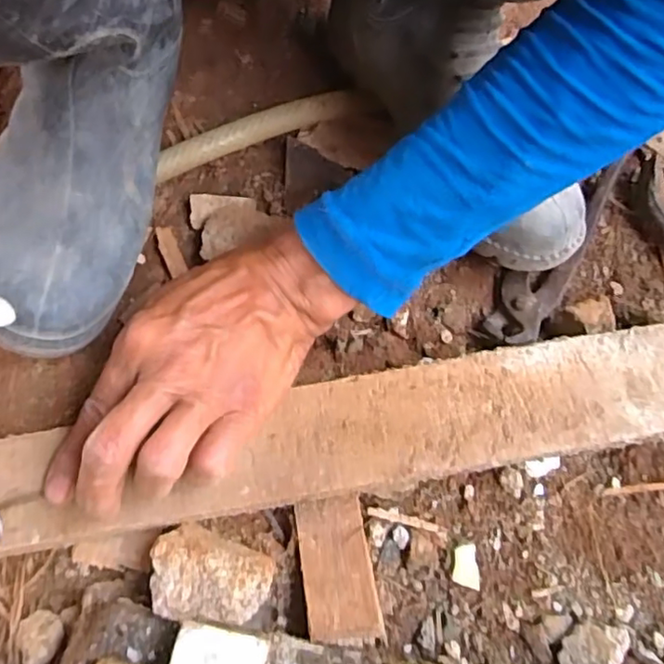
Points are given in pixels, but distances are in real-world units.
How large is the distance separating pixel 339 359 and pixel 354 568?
0.113m

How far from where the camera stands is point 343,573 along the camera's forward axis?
0.330m

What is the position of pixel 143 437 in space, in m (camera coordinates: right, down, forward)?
(-0.084, 0.045, 0.272)

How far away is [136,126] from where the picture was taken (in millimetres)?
341

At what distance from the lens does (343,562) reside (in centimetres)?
33.3

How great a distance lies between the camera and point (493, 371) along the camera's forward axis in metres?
0.344

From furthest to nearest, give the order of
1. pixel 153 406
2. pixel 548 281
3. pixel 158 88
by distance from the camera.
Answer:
pixel 548 281, pixel 158 88, pixel 153 406

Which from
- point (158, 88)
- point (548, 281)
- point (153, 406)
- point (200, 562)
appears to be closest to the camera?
point (153, 406)

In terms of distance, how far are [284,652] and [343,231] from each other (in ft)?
0.656

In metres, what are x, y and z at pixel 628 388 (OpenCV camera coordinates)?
(0.153, 0.027, 0.347)

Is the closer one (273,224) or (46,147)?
(46,147)

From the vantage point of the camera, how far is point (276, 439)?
0.323 metres

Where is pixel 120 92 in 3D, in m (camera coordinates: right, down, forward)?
(-0.121, -0.137, 0.330)

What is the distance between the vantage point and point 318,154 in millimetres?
426

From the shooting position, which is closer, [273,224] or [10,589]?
[10,589]

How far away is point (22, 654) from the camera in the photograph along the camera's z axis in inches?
12.35

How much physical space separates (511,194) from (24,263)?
253mm

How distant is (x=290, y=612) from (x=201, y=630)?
0.202ft

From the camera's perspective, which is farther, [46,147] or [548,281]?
[548,281]

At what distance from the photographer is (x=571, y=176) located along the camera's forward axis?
0.894 ft

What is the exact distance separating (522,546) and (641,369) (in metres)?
0.115

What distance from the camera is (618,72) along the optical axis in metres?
0.240

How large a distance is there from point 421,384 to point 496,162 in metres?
0.124
